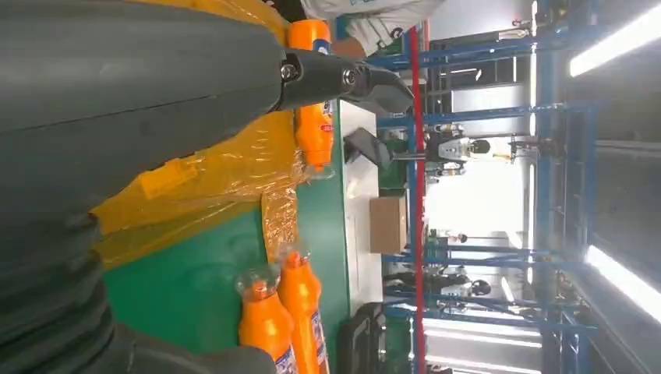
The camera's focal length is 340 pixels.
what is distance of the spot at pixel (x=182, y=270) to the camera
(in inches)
14 inches
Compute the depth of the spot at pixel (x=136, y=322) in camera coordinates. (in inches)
12 inches
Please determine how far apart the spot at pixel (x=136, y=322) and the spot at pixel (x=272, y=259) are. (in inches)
9 inches
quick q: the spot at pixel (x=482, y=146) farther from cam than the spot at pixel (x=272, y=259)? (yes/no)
Yes
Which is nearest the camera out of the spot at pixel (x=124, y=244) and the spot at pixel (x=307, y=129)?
The spot at pixel (x=124, y=244)
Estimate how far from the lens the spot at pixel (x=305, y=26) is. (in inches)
22 inches
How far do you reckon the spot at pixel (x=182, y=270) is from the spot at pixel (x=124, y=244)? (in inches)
3 inches
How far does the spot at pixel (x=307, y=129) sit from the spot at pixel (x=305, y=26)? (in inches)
7 inches
